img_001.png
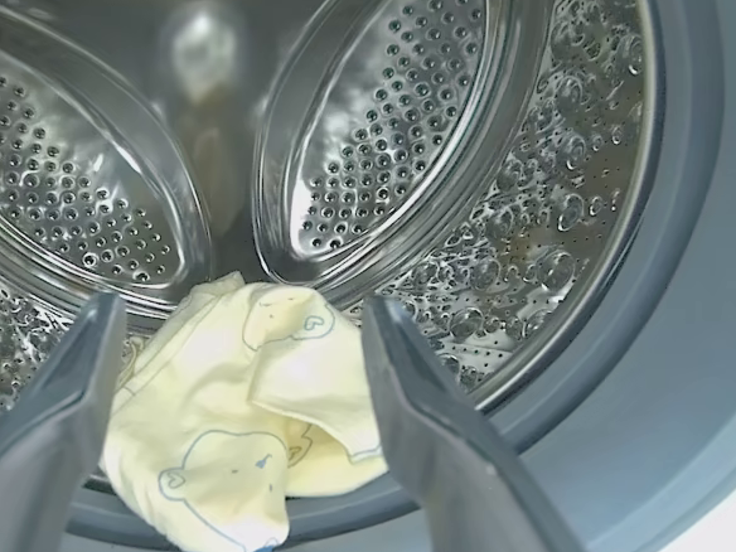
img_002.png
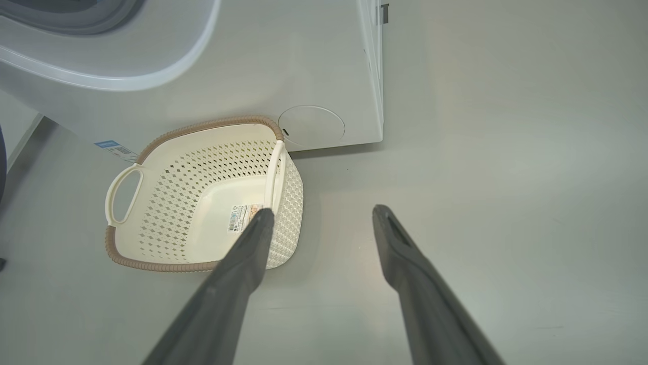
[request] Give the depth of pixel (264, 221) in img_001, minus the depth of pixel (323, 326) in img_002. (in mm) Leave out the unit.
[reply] 165
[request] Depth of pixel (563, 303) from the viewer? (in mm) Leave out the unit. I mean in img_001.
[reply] 297
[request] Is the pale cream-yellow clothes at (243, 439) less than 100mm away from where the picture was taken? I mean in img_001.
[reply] No.
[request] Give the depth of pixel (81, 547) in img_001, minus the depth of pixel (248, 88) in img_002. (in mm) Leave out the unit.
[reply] -100
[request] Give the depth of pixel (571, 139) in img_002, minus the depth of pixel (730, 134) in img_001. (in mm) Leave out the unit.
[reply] 157
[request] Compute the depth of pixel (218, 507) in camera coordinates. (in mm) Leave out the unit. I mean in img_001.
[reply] 251
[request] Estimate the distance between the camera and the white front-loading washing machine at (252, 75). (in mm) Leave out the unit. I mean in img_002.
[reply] 315
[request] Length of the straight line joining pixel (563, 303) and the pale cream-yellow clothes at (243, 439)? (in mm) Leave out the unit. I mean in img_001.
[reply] 154
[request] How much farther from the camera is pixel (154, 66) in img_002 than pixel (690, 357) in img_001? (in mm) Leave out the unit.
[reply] 104
